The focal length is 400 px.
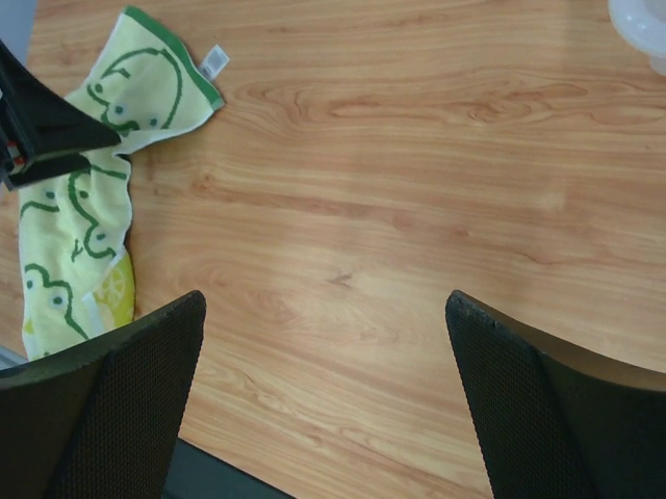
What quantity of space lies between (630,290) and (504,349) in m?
0.229

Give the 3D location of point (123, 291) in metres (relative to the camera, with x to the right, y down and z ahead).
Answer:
(-0.239, 0.051, 0.466)

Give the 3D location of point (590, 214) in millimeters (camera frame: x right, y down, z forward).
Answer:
(186, -23, 282)

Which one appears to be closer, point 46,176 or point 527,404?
point 527,404

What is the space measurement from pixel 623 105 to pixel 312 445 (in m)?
0.364

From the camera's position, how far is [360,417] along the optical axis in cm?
34.3

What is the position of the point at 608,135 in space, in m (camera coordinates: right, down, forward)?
(0.198, -0.079, 0.282)

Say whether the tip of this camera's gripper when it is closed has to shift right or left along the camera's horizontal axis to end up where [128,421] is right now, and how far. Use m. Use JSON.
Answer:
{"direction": "left", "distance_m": 0.046}

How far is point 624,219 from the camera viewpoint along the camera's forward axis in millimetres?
273

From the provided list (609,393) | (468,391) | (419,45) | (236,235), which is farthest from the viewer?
(236,235)

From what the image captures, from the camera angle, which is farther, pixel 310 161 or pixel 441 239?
pixel 310 161

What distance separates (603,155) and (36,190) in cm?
62.9

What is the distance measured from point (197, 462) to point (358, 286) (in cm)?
25.2

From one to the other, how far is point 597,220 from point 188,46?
0.457 meters

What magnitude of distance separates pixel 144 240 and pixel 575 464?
1.577ft

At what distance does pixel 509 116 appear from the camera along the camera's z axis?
311mm

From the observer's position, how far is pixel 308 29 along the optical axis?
39.9 centimetres

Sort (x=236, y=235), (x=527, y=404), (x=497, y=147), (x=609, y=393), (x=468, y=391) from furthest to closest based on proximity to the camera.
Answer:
(x=236, y=235) > (x=497, y=147) > (x=468, y=391) > (x=527, y=404) > (x=609, y=393)

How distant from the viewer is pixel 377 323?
0.344 meters

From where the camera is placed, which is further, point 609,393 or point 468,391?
point 468,391

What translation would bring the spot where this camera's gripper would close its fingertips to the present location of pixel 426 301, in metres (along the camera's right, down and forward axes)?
(0.080, 0.024, 0.178)

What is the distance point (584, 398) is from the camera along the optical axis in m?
0.071

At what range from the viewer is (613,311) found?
0.272m

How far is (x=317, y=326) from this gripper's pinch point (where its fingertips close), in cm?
22.4

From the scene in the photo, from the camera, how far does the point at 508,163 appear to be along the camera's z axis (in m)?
0.309

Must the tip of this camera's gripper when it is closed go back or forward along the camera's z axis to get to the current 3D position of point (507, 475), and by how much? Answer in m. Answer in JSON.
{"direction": "back", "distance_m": 0.047}

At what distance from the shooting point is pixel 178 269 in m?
0.447
